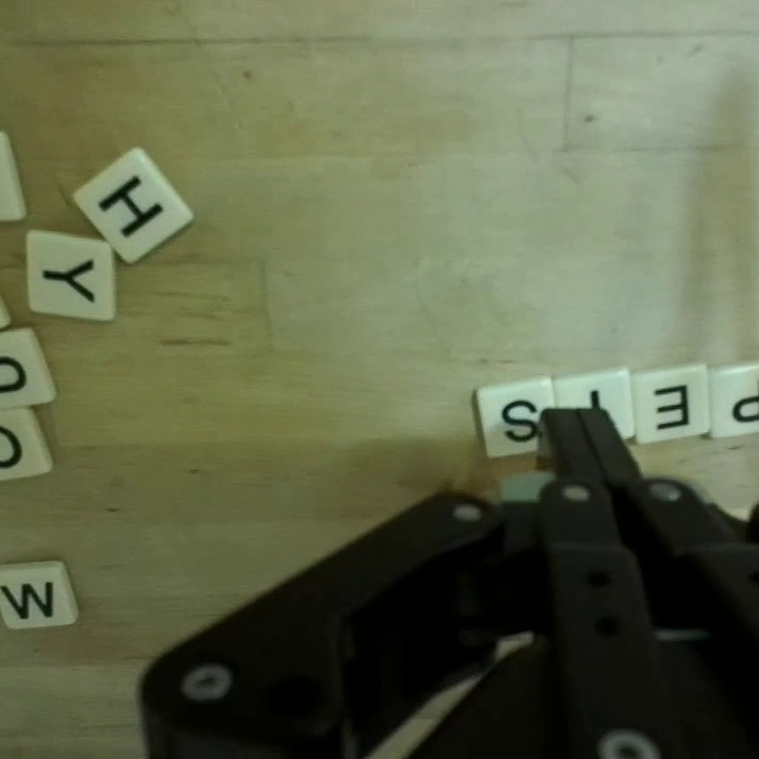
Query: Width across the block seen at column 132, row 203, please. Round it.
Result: Roughly 2 centimeters.
